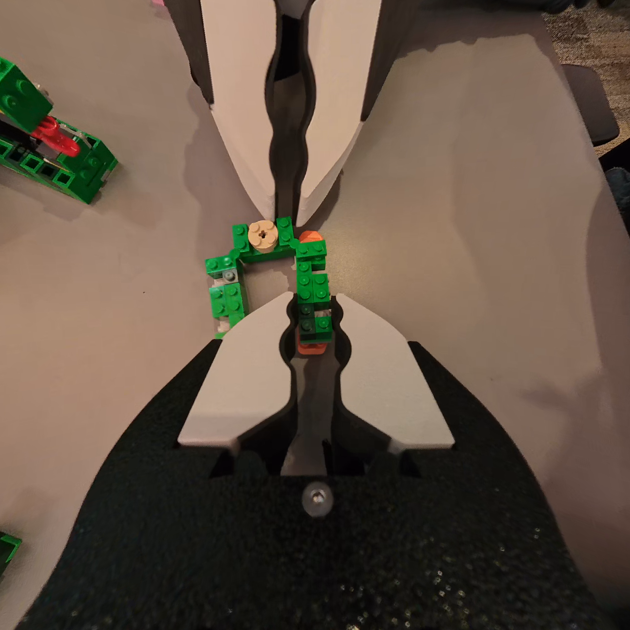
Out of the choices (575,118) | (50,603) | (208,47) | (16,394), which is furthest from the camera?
(575,118)

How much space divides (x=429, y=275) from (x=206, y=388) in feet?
0.49

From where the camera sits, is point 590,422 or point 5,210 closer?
point 5,210

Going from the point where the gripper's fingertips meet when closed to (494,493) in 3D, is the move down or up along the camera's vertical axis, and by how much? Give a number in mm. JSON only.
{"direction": "down", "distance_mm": 46}

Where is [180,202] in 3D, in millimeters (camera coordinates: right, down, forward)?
(-80, -68, 159)

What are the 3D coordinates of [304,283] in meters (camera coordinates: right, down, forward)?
(-0.005, -0.016, 0.132)

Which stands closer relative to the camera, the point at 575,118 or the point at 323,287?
the point at 323,287

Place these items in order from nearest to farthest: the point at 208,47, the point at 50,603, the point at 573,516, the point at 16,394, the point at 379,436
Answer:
1. the point at 50,603
2. the point at 379,436
3. the point at 208,47
4. the point at 16,394
5. the point at 573,516

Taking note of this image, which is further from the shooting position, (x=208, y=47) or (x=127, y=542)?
(x=208, y=47)

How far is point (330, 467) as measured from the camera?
14.5 centimetres

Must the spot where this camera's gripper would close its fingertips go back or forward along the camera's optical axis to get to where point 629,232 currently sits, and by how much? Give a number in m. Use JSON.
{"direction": "forward", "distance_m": 0.080}

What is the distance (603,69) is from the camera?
1192mm

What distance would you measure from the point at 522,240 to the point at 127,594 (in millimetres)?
243

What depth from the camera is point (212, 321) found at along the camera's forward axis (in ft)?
0.49

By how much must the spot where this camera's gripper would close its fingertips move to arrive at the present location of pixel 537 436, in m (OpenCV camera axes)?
(0.137, 0.084, 0.018)

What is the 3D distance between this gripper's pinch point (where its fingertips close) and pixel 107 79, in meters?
0.19

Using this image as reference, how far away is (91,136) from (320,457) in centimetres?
21.3

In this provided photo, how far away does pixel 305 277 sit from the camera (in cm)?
13.2

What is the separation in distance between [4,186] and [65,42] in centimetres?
10.2

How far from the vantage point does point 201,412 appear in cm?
6.9

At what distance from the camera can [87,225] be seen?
15.0 cm

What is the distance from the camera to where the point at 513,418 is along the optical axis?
16.2 cm

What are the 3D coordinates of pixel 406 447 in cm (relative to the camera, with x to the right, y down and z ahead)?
(2.2, 3.1, 6.3)

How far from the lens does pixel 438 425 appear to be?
67mm

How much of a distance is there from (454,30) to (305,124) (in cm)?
20.0

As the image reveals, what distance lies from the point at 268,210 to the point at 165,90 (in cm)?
11.8

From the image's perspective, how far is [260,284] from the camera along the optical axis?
0.514 ft
